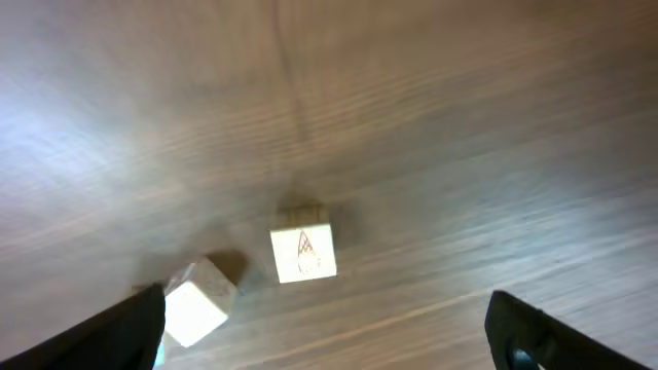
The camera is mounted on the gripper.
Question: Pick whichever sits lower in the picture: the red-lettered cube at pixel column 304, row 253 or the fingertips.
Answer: The fingertips

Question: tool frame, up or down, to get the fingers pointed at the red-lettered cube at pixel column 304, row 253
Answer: Down

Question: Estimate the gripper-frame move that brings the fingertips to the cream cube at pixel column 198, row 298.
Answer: Left: 6.6 centimeters / down: 5.4 centimeters / forward: 6.0 centimeters

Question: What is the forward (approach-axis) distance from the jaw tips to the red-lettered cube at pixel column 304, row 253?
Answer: Around 6.9 centimeters

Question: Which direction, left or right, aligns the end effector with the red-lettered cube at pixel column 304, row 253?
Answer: Left

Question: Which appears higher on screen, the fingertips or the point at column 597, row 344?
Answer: The fingertips

